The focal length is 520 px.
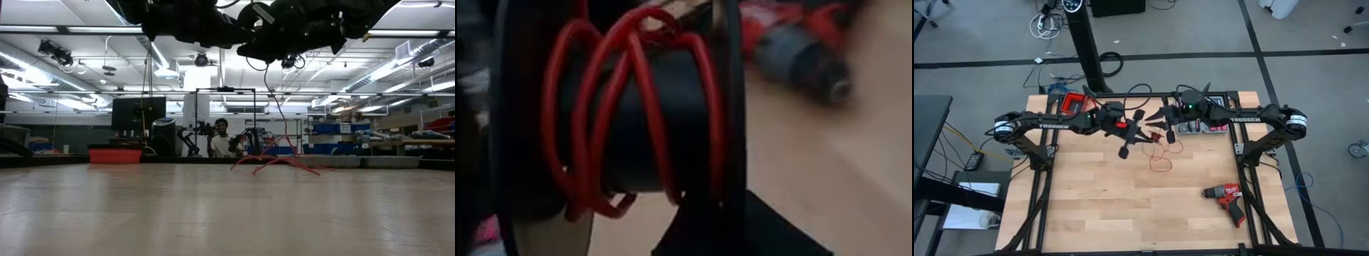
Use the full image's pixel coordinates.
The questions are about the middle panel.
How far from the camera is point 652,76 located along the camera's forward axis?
111 mm

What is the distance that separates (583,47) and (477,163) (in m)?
0.040

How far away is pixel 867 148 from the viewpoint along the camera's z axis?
0.403 metres

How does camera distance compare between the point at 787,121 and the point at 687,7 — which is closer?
the point at 787,121

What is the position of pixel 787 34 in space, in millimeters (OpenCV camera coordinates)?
(92, -83, 460)

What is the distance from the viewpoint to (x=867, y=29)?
509mm

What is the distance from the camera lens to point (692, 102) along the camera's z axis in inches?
4.28

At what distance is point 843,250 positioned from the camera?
0.350 meters

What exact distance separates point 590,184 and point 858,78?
0.397 m

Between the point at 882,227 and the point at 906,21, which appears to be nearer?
the point at 882,227

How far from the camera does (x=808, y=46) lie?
44.4 cm

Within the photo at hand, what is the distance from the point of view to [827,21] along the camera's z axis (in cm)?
47.9

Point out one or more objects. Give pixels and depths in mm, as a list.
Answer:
- black two-flanged spool (631,126): 113 mm

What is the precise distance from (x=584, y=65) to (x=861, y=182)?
0.310m

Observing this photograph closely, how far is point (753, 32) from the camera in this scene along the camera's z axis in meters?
0.480

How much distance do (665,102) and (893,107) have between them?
0.360 meters

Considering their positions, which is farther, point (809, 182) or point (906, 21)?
point (906, 21)

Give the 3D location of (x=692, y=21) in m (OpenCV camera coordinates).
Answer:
(0.009, -0.121, 0.592)
